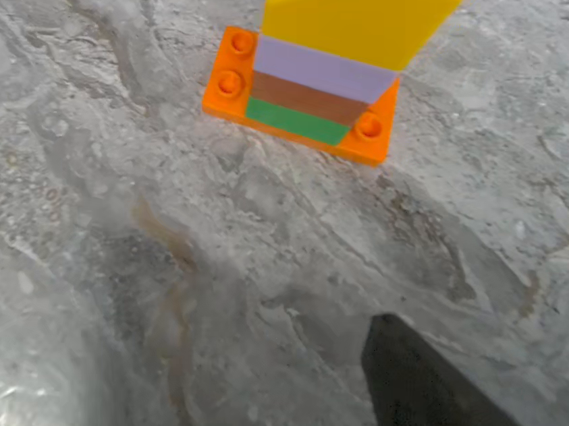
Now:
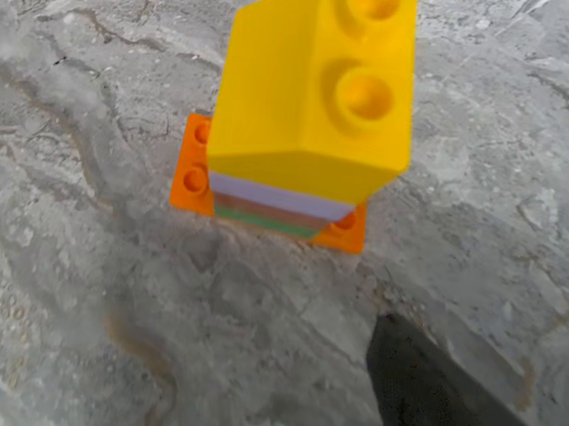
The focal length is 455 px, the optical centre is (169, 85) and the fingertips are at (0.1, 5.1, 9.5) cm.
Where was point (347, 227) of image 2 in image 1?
[373, 135]
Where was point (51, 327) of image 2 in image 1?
[81, 209]
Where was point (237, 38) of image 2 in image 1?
out of view
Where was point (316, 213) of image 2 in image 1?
[354, 93]
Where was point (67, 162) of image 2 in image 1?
[103, 64]
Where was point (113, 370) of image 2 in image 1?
[138, 251]
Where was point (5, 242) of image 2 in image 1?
[41, 131]
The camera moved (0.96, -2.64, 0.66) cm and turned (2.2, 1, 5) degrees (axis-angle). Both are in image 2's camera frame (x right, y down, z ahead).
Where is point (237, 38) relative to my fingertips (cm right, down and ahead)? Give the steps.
In image 1: out of view, so can't triangulate
Depth by eye ≈ 10.9 cm
Right of the camera = (x − centre x) × depth ÷ focal length = (237 − 169) × 10.9 ÷ 455 = 1.6 cm
Down from the camera = (y − centre y) × depth ÷ focal length = (38 − 85) × 10.9 ÷ 455 = -1.1 cm
Offset = (right, down, depth) − fingertips = (1.6, -1.1, 10.9) − (0.1, 5.1, 9.5) = (1.5, -6.2, 1.4) cm
If I closed now, would that point be between the fingertips? no
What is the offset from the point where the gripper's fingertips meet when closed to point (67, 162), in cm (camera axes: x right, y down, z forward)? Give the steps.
In image 1: (103, 64)
Lens distortion: small, but non-square pixels can throw off triangulation
Depth by eye ≈ 17.7 cm
Right of the camera ≈ -4.0 cm
Down from the camera ≈ 2.8 cm
Offset = (right, down, depth) − fingertips = (-4.0, 2.8, 17.7) − (0.1, 5.1, 9.5) = (-4.1, -2.3, 8.2) cm
If I closed now, would that point be between the fingertips? no
